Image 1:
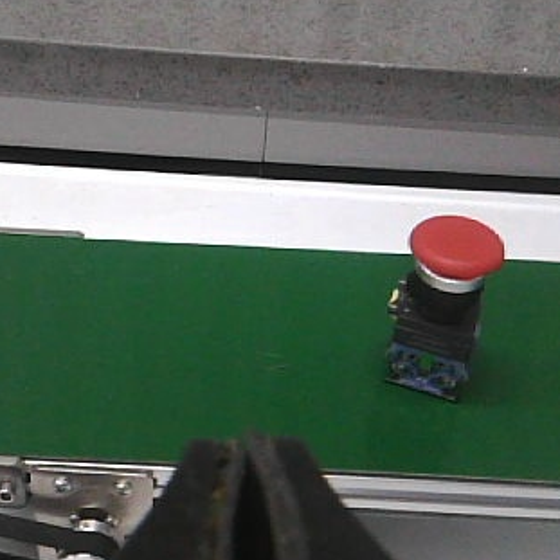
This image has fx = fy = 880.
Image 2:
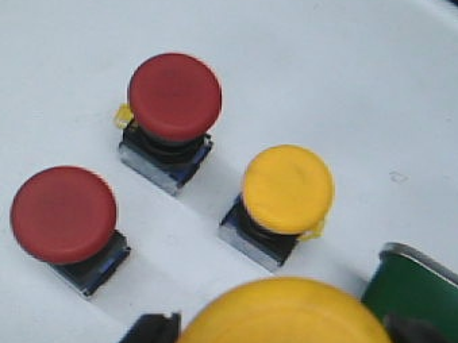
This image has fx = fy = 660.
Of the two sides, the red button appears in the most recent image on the left.
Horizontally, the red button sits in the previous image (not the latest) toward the right.
